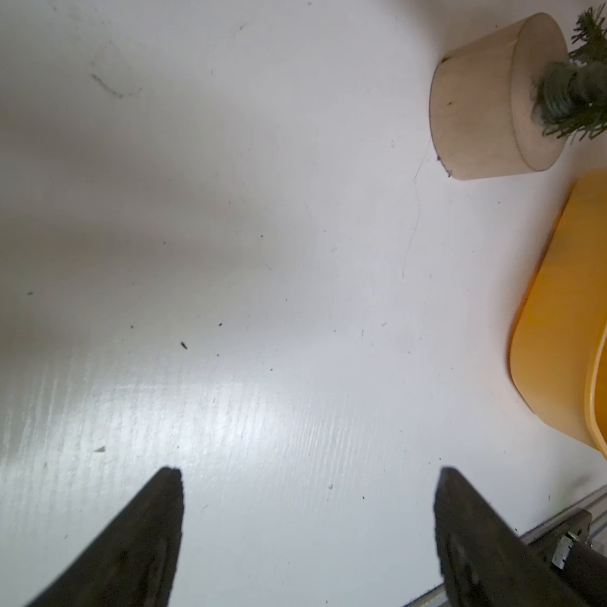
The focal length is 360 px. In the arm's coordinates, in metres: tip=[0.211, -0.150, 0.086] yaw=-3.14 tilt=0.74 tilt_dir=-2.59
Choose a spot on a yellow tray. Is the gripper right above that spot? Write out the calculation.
Yellow tray: pixel (598, 305)
Going straight down, the gripper lands at: (202, 393)
Offset right in the picture: about 0.266 m
Offset up in the picture: about 0.017 m
Picture right, in the arm's axes = (cos(yaw), sin(yaw)) = (cos(-3.14), sin(-3.14)) = (-1.000, -0.002)
Picture up, in the arm's axes = (-sin(yaw), cos(yaw)) = (0.002, -1.000)
Move = offset right * picture right + offset up * picture up = 0.266 * (-1.000, -0.002) + 0.017 * (0.002, -1.000) = (-0.266, -0.018) m
Goal = tip + move = (0.211, -0.150) + (-0.266, -0.018) = (-0.055, -0.168) m
Distance to move = sqrt((-0.266)^2 + (-0.018)^2) = 0.267 m
Lined up (within 0.02 m)? 0.267 >= 0.02, so no
